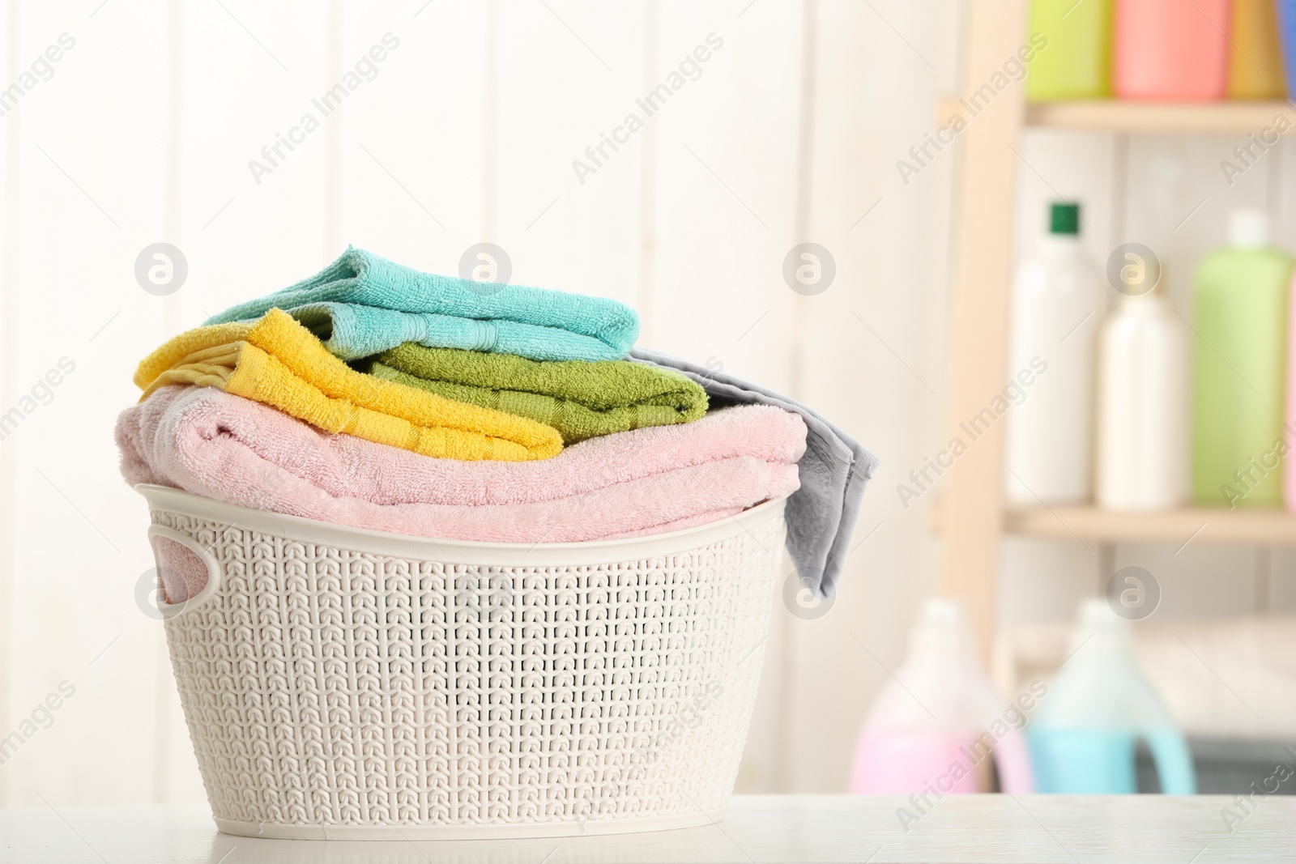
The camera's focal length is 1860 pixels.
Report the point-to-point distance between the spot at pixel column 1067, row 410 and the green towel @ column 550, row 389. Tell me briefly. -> About 0.91 m.
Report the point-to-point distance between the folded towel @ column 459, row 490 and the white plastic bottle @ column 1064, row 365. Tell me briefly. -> About 0.99 m.
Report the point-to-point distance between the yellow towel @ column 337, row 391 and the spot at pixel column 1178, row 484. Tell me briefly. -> About 1.08 m.
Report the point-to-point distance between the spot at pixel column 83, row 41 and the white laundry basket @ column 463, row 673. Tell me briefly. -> About 1.15 m.
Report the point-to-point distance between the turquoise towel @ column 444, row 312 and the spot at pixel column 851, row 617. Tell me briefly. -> About 1.04 m.
